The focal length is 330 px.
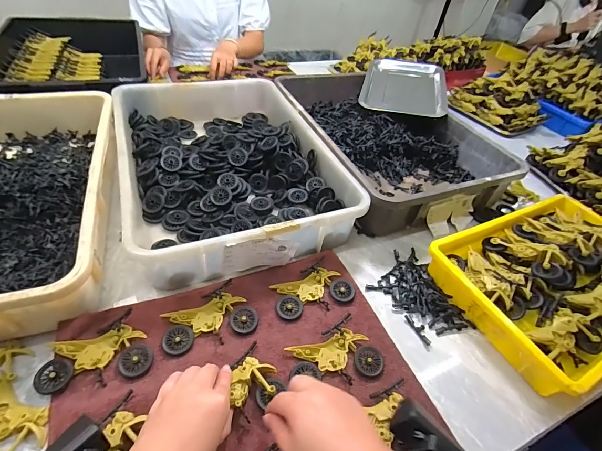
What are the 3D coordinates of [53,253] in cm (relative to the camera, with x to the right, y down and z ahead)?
(-35.6, 4.0, 46.9)

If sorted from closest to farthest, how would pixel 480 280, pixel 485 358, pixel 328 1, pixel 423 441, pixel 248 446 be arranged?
1. pixel 423 441
2. pixel 248 446
3. pixel 485 358
4. pixel 480 280
5. pixel 328 1

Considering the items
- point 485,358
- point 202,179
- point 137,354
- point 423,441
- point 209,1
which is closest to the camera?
point 423,441

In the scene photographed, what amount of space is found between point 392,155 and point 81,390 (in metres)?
0.678

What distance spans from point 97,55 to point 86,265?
2.757ft

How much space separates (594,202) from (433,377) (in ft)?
1.830

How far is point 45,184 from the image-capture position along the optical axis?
0.512 metres

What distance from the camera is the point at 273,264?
50.8 centimetres

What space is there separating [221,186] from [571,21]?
1987 mm

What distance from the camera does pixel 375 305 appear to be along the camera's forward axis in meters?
0.492

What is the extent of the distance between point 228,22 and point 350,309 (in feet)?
3.570

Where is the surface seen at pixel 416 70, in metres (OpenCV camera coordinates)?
(0.330, -0.444, 0.930)

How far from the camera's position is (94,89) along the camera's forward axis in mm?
696

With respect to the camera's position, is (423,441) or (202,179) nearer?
(423,441)

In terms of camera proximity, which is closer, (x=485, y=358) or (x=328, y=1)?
(x=485, y=358)

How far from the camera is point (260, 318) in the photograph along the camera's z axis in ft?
1.468

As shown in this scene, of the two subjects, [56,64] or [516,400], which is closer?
[516,400]

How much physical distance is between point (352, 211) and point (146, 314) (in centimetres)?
32.5

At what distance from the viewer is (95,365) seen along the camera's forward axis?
379 mm

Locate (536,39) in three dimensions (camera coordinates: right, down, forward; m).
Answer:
(1.225, -0.971, 1.700)

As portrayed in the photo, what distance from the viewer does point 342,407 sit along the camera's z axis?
288 mm

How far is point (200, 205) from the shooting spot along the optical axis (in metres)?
0.578

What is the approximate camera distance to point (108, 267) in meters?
0.488
